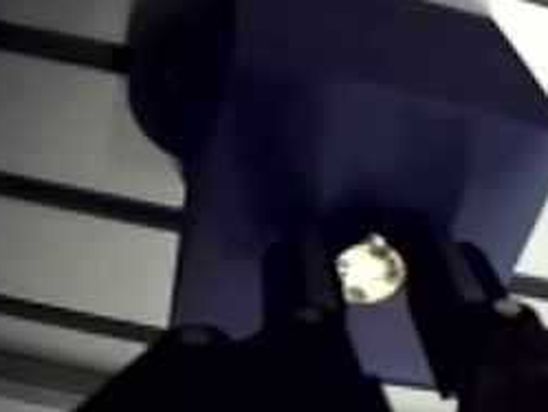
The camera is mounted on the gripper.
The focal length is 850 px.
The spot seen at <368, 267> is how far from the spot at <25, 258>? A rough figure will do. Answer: 5 in
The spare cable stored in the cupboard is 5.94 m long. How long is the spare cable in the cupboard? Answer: 5.94 m
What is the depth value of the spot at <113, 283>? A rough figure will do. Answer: 11 in
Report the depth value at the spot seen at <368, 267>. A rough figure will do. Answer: 7 in
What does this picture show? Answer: A dark gripper with a small shiny round piece between its fingers, in front of a dark blue boxy object on a pale grooved surface.
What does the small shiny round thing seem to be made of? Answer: Metal, by its bright shine
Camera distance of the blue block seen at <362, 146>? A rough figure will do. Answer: 7 in
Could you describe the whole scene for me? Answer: A dark gripper reaches in from the bottom of the view, with a small bright round object between its fingers. Behind it is a large dark blue, boxy object with a dark rounded shape at its upper left. Underneath is a pale surface crossed by dark parallel grooves.
